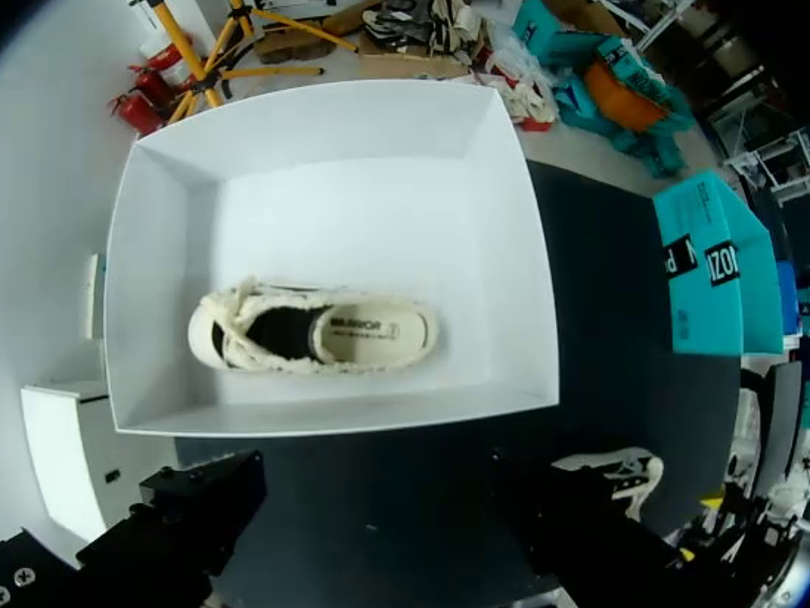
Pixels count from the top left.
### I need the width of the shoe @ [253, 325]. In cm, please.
7.1cm

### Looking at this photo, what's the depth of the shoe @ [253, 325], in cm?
28.4cm

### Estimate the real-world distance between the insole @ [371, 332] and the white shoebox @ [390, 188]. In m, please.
0.180m

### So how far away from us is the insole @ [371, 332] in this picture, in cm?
31.7cm

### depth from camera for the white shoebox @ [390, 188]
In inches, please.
13.3in

